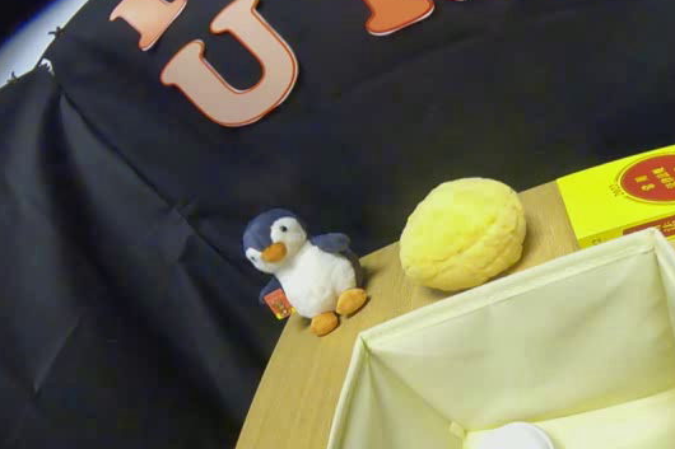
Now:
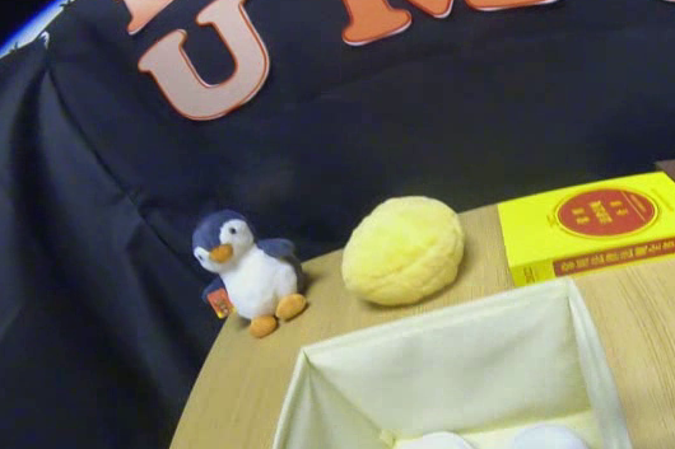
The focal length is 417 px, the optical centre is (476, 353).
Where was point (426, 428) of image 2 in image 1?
[499, 415]
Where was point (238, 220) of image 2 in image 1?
[288, 218]
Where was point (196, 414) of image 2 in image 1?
[260, 417]
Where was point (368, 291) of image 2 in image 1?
[430, 277]
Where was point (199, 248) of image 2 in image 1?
[250, 249]
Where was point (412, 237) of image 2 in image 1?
[471, 216]
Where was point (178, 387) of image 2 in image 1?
[242, 393]
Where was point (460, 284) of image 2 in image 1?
[525, 262]
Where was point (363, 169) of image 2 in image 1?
[406, 163]
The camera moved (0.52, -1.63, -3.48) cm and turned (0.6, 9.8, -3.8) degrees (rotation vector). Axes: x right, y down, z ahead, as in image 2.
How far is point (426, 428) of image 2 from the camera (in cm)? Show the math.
In image 1: (499, 415)
Lens distortion: too large to triangulate
Depth by eye ≈ 36.2 cm
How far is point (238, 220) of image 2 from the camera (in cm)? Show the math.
In image 1: (288, 218)
Lens distortion: too large to triangulate
Depth by eye ≈ 52.5 cm
